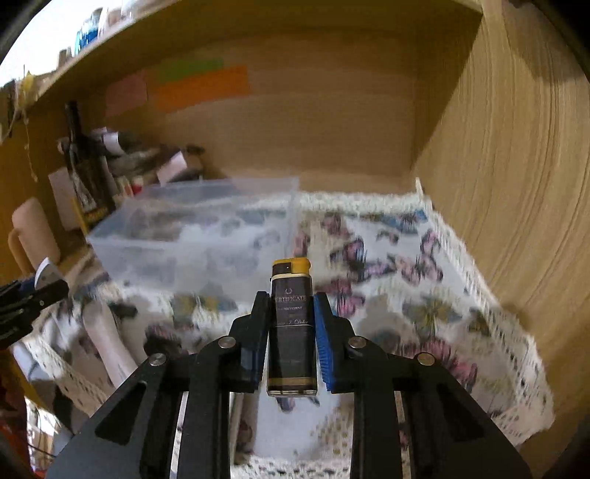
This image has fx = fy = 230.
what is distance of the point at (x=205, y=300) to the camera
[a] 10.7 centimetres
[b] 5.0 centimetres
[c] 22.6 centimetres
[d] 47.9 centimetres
c
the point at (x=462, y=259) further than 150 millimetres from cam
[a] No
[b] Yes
b
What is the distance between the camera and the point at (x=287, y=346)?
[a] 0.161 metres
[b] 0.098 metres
b
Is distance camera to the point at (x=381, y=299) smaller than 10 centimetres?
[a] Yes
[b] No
b
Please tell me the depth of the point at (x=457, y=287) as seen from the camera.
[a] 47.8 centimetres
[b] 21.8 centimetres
b
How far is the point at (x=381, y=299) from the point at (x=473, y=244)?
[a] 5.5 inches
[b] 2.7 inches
a
